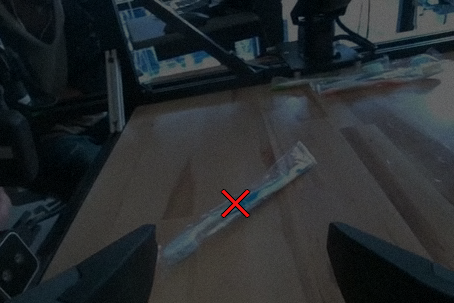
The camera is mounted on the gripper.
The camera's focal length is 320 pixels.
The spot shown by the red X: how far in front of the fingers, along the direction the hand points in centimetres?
In the gripper's forward direction, the gap from the tips to the spot shown by the red X measures 18.0 centimetres.
